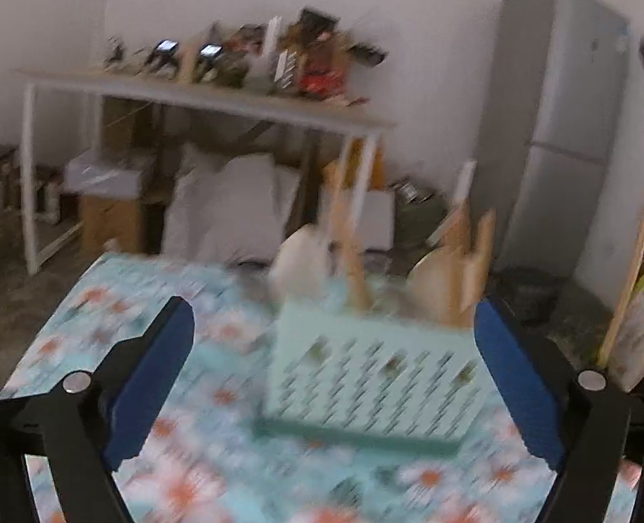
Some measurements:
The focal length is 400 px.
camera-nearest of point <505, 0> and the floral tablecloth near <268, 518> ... The floral tablecloth near <268, 518>.
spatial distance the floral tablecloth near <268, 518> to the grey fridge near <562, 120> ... 212 cm.
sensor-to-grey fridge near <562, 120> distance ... 170 cm.
